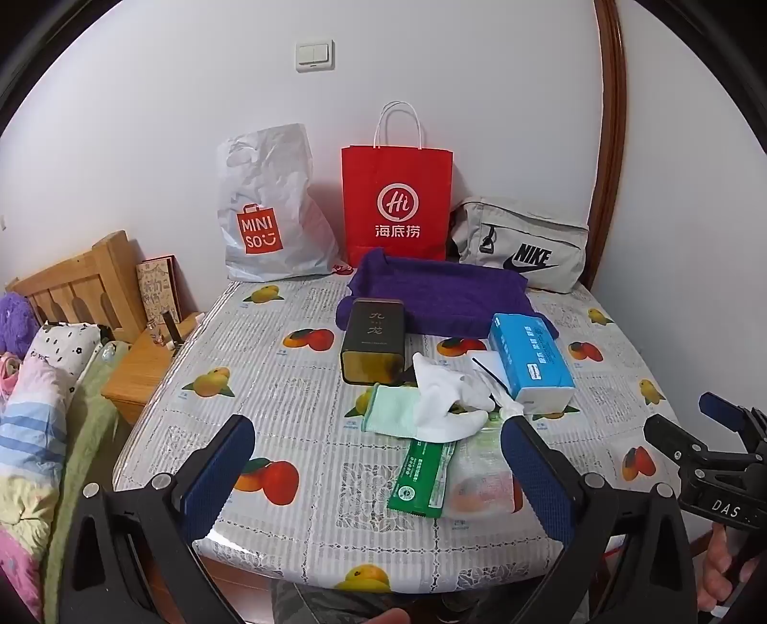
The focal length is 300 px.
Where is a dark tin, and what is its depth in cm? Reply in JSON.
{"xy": [374, 337], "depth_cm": 37.8}
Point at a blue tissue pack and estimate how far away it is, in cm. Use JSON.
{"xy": [531, 356], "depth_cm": 35.8}
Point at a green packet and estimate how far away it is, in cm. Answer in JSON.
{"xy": [424, 480], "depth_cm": 28.3}
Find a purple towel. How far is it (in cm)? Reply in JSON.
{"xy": [442, 292], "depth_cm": 58.6}
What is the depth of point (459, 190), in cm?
66.7
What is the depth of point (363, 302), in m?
0.443
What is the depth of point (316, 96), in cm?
51.3
